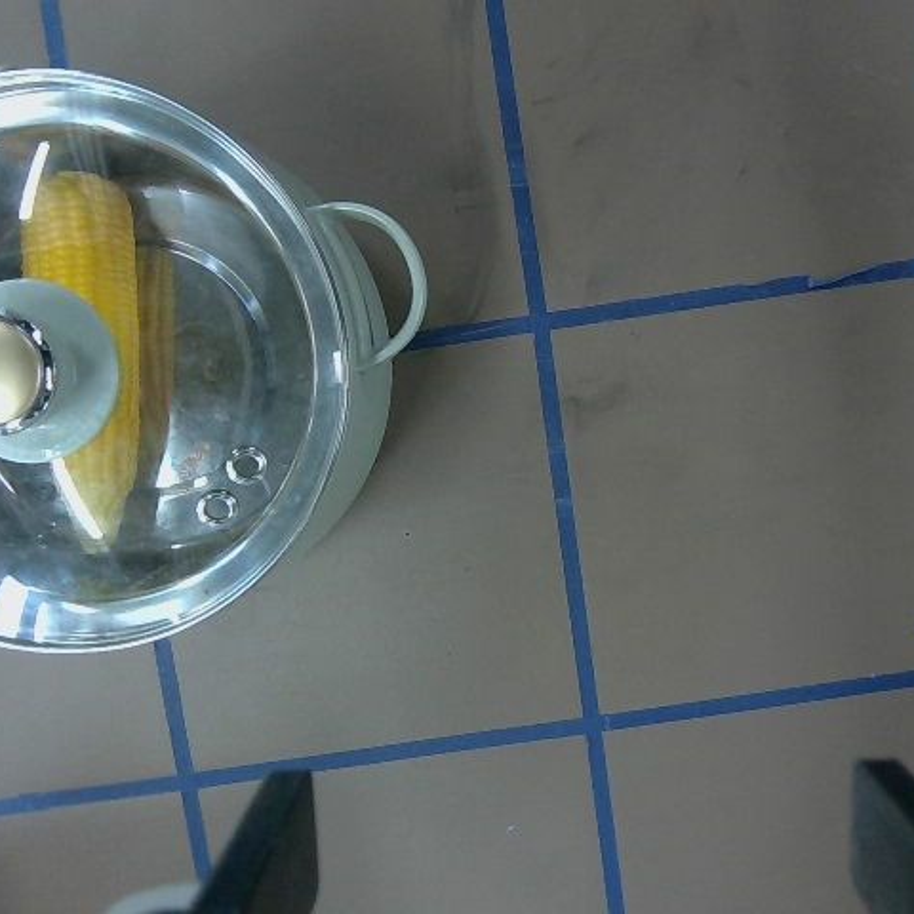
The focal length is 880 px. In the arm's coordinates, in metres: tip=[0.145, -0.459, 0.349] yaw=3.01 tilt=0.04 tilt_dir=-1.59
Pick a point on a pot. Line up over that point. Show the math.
Pot: pixel (221, 345)
Going straight down, the gripper lands at: (537, 527)
Gap right in the picture ≈ -0.150 m
Gap up in the picture ≈ 0.099 m
Picture right, in the arm's axes = (cos(yaw), sin(yaw)) = (cos(3.01), sin(3.01)) = (-0.991, 0.131)
Picture up, in the arm's axes = (-sin(yaw), cos(yaw)) = (-0.131, -0.991)
Move = gap right × picture right + gap up × picture up = -0.150 × (-0.991, 0.131) + 0.099 × (-0.131, -0.991) = (0.136, -0.118) m
Goal = tip + move = (0.145, -0.459) + (0.136, -0.118) = (0.281, -0.577) m
Distance to move = √(0.136² + (-0.118)²) = 0.180 m
Lined up before moving (within 0.02 m)? 0.180 ≥ 0.02, so no
